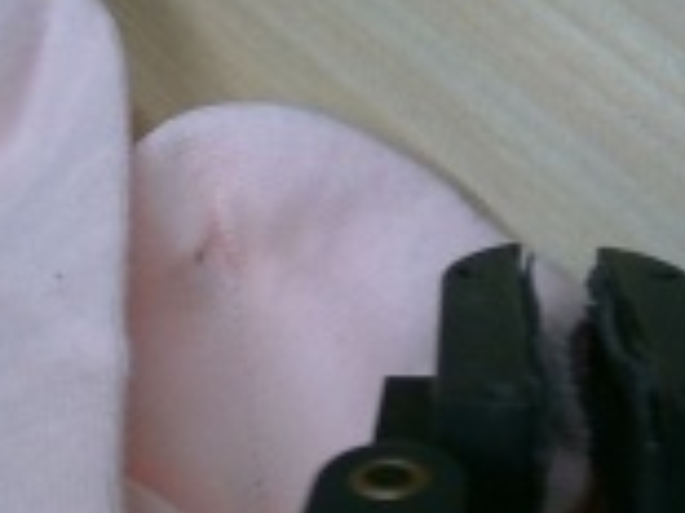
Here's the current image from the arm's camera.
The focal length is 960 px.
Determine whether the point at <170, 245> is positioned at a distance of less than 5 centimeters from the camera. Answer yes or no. No
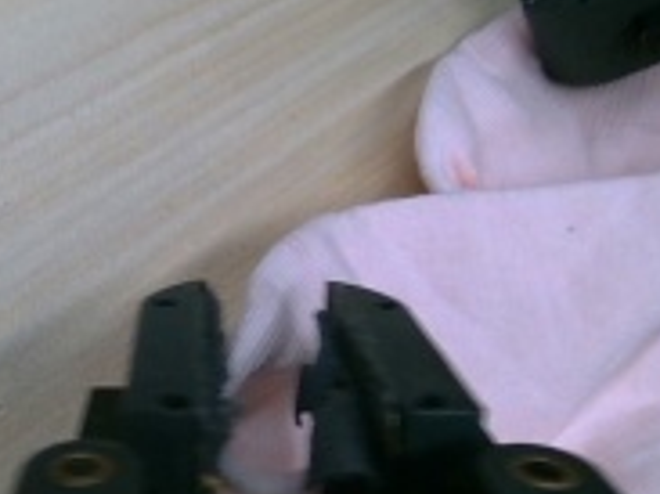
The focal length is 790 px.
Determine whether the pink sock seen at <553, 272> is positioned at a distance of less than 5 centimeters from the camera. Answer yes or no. No
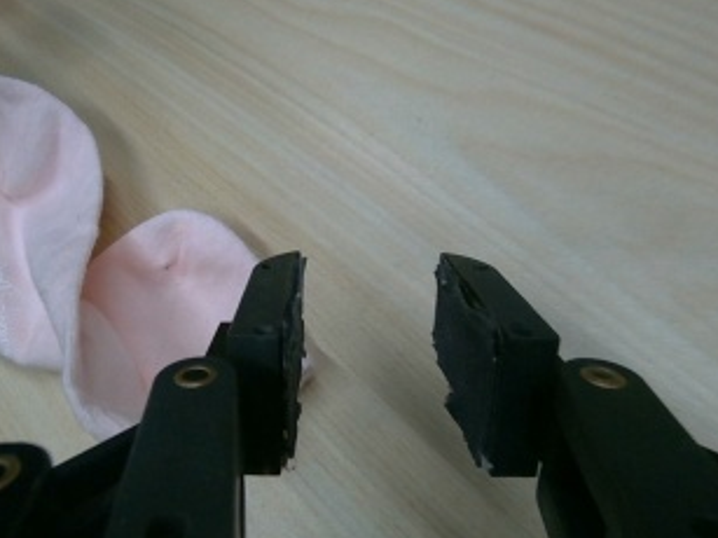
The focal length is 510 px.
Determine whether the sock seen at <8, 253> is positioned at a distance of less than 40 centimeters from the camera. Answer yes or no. Yes
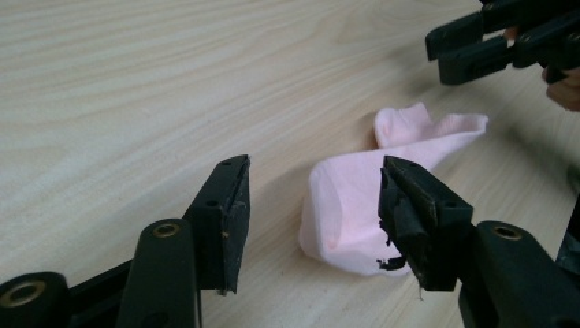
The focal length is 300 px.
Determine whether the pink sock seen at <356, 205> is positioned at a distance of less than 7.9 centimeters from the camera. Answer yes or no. No
